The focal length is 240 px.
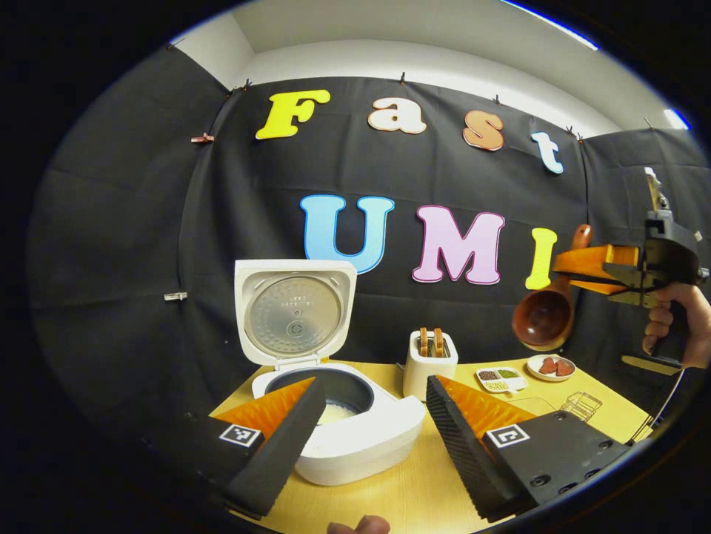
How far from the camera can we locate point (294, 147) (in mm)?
789

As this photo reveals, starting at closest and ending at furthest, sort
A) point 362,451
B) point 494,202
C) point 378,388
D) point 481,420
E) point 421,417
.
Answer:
point 481,420, point 362,451, point 421,417, point 378,388, point 494,202

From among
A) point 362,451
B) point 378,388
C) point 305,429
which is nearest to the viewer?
point 305,429

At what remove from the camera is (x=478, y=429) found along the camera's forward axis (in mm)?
68

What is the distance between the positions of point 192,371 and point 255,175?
95.0 centimetres

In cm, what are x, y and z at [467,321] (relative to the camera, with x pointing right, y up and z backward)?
(42.3, -23.5, -80.4)

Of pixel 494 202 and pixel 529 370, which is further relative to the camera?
pixel 494 202

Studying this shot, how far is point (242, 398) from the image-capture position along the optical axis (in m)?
0.474

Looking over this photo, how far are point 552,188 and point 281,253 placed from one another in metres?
1.205

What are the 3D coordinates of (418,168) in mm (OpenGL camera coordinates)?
(226, 412, -781)

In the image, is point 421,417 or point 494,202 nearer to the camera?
point 421,417

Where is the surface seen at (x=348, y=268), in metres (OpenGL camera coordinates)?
(-0.014, -0.004, -0.462)

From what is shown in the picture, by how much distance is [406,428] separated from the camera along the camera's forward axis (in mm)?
249

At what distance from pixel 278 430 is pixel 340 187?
82.4cm

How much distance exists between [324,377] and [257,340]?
173 millimetres

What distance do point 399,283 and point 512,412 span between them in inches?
29.28

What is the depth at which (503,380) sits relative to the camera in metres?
0.557

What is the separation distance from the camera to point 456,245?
2.598 ft

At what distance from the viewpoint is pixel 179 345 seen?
711 mm

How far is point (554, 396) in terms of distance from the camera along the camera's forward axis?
1.379 ft

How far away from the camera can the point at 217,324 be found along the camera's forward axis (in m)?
0.823

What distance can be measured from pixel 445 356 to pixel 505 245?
1.825 ft

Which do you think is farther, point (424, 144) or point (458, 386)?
point (424, 144)
